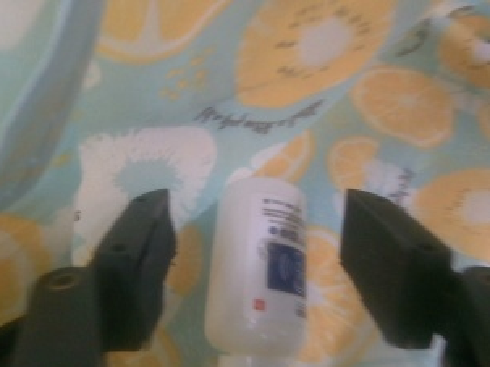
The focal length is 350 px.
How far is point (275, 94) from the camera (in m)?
0.17
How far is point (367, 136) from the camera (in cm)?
16.0
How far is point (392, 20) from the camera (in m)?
0.19
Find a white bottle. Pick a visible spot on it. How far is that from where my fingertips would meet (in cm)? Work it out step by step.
Where the fingertips would meet: pixel (253, 217), depth ≈ 11.4 cm
White bottle: pixel (259, 274), depth ≈ 10.0 cm
Forward = object depth − fingertip depth = 10.0 − 11.4 = -1.4 cm
Right of the fingertips ≈ 0.1 cm
Down from the fingertips ≈ 1.5 cm
Straight-line distance = √(forward² + right² + down²) = √((-1.4)² + 0.1² + 1.5²) = 2.1 cm
